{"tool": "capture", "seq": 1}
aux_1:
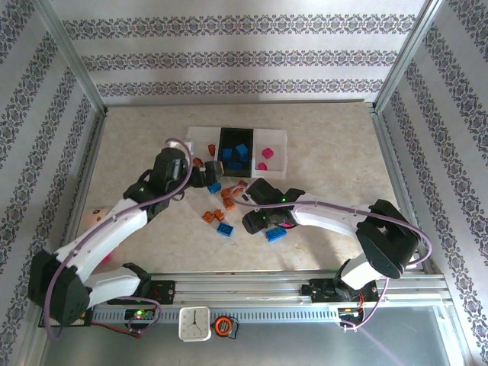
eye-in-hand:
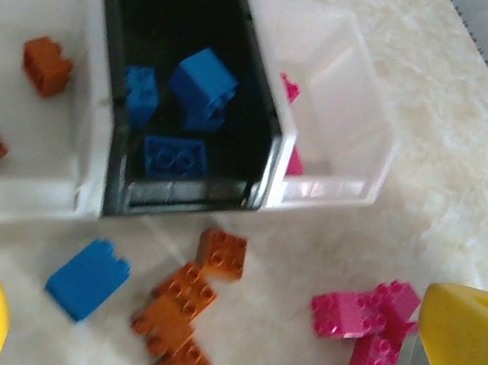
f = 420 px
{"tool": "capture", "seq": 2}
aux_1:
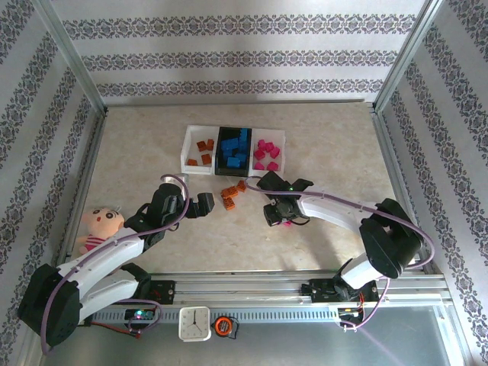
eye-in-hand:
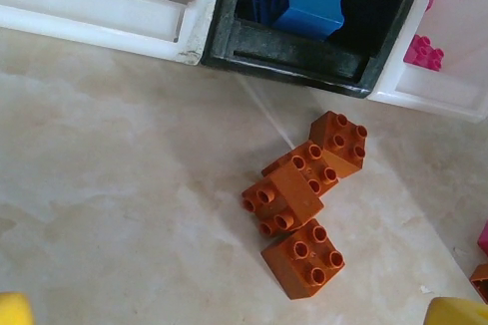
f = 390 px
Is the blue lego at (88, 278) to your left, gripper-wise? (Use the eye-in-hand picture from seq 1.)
Yes.
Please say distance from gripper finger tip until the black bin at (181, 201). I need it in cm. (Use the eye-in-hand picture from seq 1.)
19.8
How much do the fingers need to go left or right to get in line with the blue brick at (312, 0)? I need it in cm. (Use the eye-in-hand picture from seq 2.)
4.8 right
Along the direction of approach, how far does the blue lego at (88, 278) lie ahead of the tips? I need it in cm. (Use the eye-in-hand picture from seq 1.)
11.8
